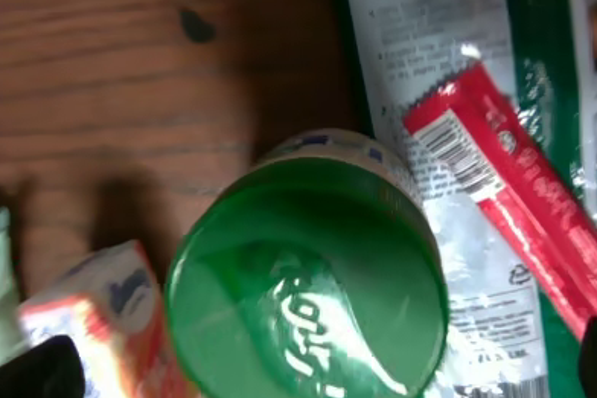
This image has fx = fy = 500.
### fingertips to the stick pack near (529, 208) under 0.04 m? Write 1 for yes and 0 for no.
0

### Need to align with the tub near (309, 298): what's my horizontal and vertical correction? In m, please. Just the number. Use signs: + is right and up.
[-0.002, 0.005]

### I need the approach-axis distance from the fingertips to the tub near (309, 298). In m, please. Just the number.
0.016

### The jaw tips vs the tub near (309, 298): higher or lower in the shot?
lower

